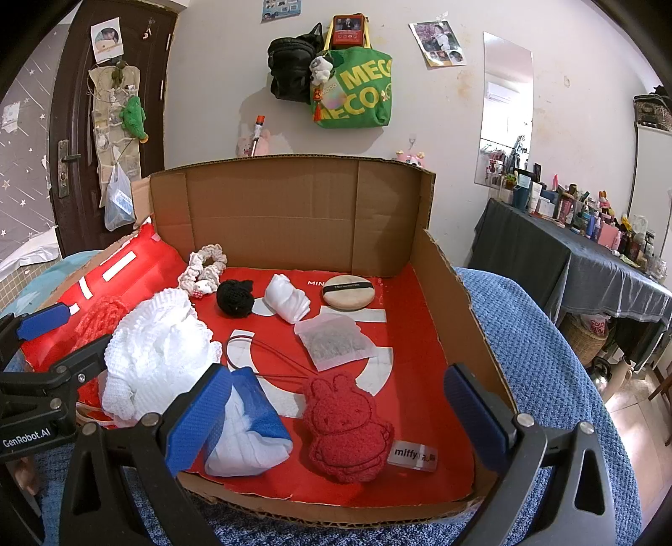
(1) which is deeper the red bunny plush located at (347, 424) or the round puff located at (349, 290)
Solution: The round puff.
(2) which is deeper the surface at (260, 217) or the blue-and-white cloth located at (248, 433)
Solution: The surface at (260, 217).
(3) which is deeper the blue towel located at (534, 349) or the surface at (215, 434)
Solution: The blue towel located at (534, 349).
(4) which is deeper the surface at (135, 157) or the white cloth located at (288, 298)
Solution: The surface at (135, 157).
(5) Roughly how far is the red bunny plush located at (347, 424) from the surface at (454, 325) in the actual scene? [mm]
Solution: ~92 mm.
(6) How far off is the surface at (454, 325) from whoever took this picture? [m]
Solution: ~0.155 m.
